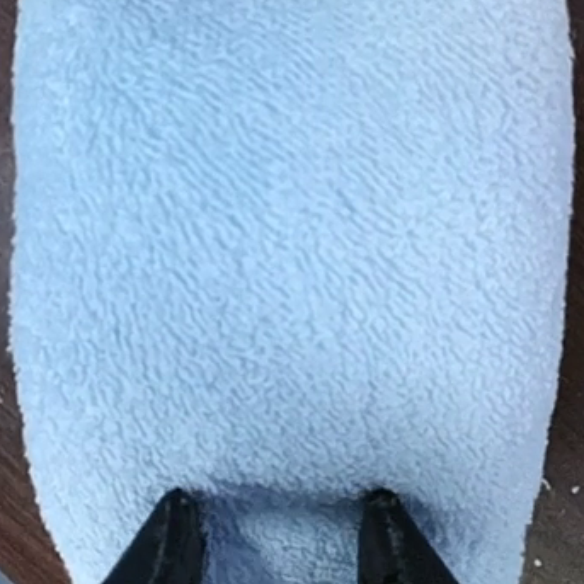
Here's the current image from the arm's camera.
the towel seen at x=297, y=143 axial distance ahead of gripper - 2.0 cm
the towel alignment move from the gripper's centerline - Right: 0.2 cm, up: 6.1 cm
